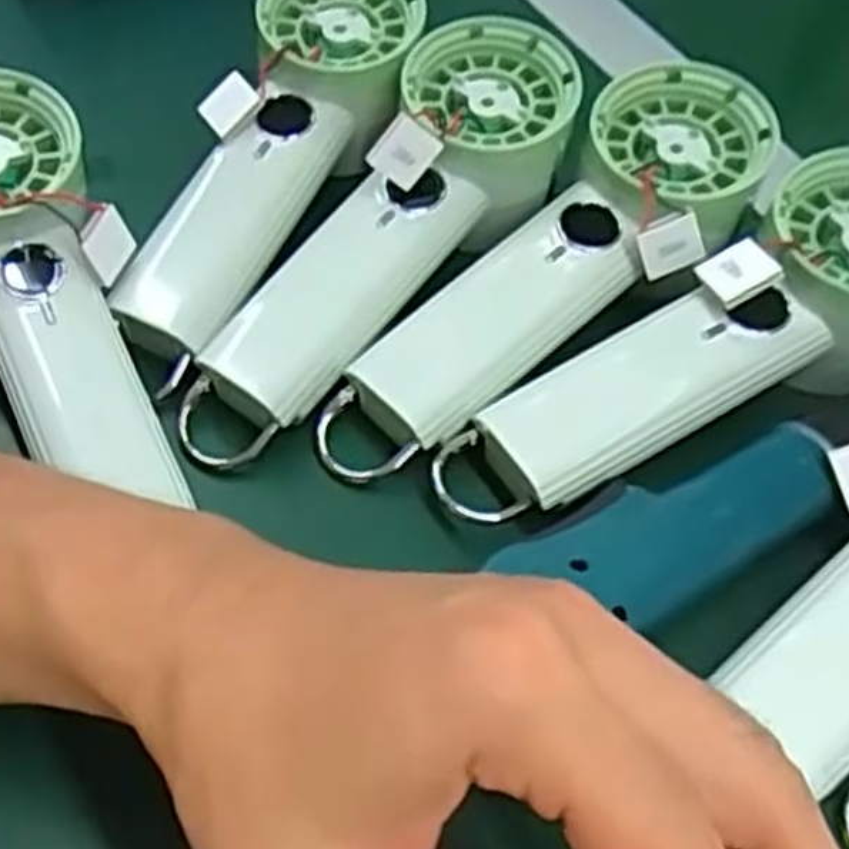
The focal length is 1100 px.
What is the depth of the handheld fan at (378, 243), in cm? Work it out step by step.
Opposite edges: (540, 27), (229, 473)
True size ≈ 18.8 cm
Apparent size = √((540 - 229)² + (473 - 27)²) = 544 px
Distance = focal length · true size / apparent size = 1100 · 18.8 / 544 = 38.0 cm
